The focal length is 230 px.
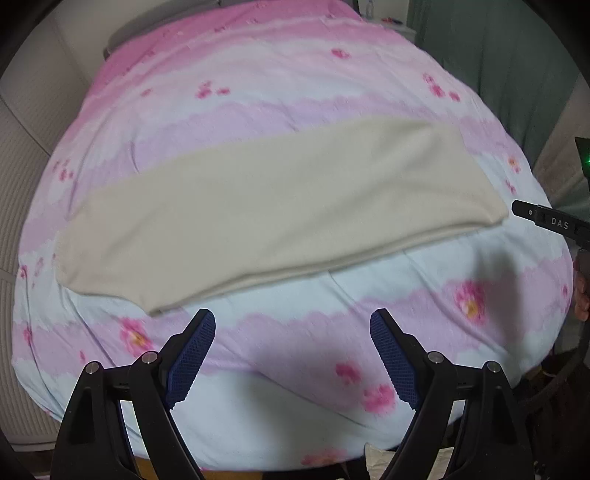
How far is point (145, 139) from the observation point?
380 millimetres

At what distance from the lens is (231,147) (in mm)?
353

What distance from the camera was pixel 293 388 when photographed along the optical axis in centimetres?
23.2

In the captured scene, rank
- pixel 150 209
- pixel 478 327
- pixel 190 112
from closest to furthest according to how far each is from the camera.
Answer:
1. pixel 478 327
2. pixel 150 209
3. pixel 190 112

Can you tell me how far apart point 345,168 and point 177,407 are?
42.5cm

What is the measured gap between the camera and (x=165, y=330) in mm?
282

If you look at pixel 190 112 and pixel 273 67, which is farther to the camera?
pixel 273 67

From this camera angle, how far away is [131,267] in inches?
11.99

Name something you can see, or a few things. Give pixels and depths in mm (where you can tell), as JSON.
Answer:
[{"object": "pale ribbed wall", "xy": [22, 155]}, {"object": "cream pants", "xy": [280, 207], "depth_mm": 314}]

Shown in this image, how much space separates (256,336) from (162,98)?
606 mm

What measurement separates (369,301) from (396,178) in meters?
0.201

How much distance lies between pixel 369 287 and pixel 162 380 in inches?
10.24

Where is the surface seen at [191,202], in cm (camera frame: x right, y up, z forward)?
(-15.8, 7.7, 32.6)

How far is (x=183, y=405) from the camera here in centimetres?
22.6

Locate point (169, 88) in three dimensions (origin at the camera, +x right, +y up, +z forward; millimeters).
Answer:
(-341, 450, 438)

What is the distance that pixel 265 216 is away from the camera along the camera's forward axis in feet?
1.018

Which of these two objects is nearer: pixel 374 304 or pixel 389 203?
pixel 374 304

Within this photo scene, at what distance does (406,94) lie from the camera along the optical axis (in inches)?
14.72
